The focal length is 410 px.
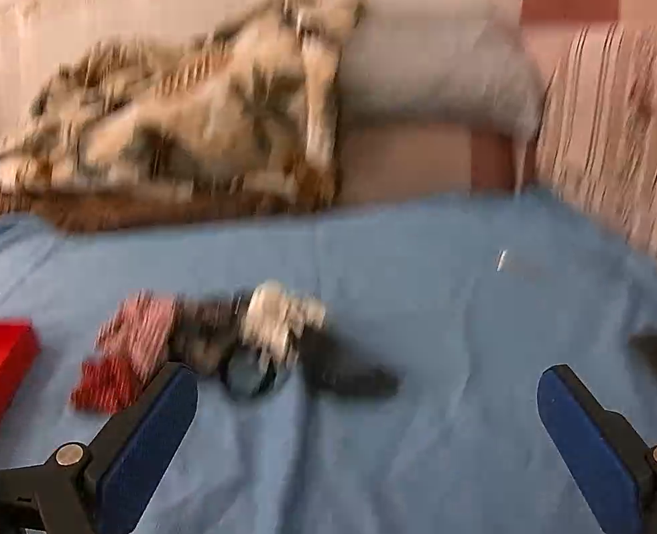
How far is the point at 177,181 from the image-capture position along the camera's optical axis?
0.639 metres

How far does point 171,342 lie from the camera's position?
0.359m

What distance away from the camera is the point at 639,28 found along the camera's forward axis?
15.12 inches

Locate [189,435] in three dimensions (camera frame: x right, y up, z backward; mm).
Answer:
(-116, -138, -304)

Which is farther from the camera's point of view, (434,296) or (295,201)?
(295,201)

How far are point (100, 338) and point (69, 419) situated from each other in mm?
86

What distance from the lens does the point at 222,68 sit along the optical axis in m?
0.623

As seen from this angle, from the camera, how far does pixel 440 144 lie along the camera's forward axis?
698 millimetres

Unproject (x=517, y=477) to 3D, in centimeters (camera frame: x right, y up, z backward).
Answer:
(13.0, -15.2, -24.2)

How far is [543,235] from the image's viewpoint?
1.838 ft

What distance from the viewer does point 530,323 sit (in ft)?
1.286

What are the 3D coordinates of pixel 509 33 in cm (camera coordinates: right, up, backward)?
(39.1, 51.8, -73.8)

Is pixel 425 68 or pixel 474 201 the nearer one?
pixel 425 68

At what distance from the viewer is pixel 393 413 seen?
1.039 ft

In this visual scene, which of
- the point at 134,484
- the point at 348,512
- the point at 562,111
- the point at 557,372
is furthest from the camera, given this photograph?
the point at 562,111

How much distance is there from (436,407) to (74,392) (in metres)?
0.317

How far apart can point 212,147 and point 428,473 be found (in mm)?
549

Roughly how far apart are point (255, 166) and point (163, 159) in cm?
15.5

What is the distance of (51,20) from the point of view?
762 mm

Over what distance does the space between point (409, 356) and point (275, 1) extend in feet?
2.508

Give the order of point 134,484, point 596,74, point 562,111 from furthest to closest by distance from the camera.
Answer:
point 562,111, point 596,74, point 134,484

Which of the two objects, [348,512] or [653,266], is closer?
[348,512]

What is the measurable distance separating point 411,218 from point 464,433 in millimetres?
420
